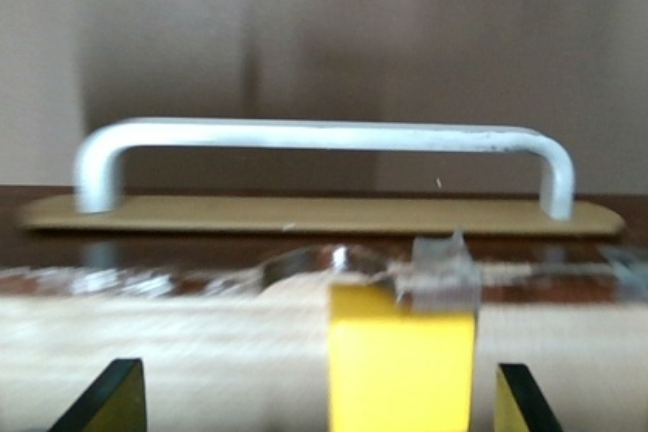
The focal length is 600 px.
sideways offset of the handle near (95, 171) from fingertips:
left by 0.079 m
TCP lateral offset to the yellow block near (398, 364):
right by 0.023 m
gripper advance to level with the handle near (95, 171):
0.042 m
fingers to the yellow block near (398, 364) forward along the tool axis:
0.044 m
